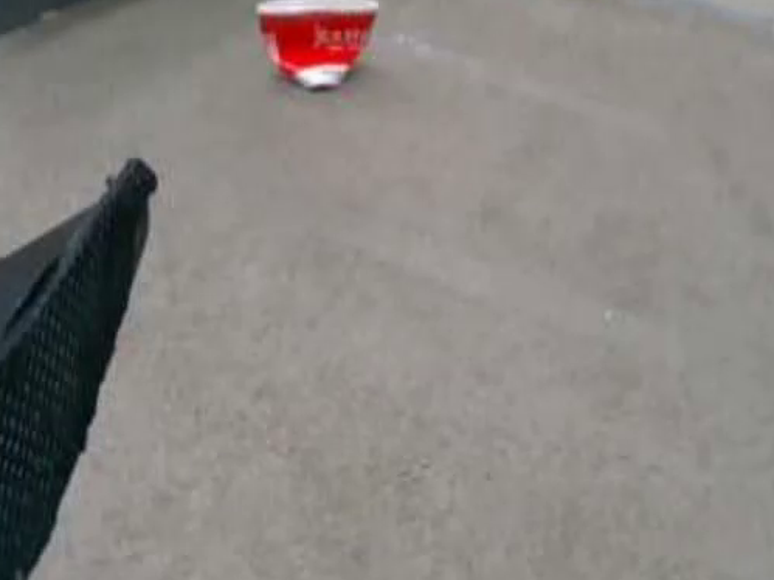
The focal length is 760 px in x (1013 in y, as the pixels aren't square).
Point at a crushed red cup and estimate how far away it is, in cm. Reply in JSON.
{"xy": [317, 39], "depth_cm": 99.0}
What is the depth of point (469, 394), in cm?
60.7
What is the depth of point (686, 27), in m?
1.287
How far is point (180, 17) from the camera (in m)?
1.156
